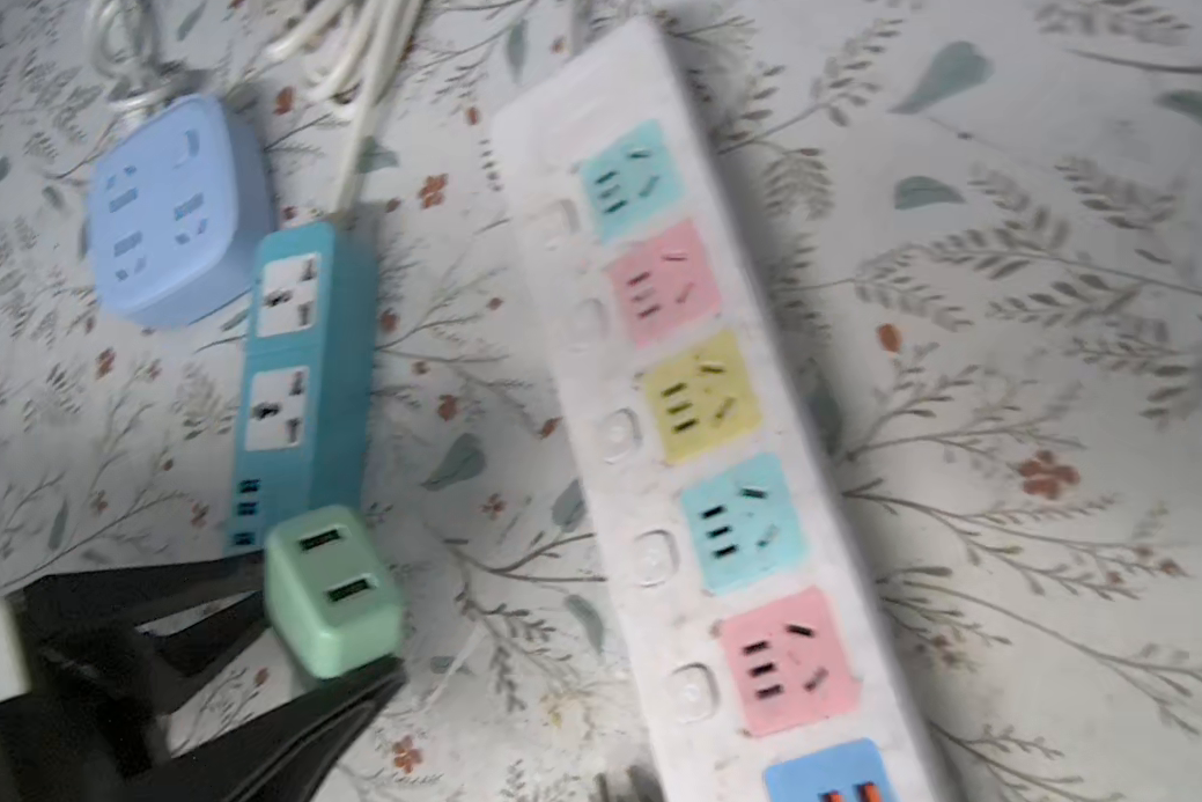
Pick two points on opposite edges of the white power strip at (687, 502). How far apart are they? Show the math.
True span ≈ 7.6 cm
Endpoints: (596, 528), (823, 465)
Span in pixels = √((823 - 596)² + (528 - 465)²) = 236 px
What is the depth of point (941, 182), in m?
0.264
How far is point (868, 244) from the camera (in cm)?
27.1
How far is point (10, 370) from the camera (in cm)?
49.8
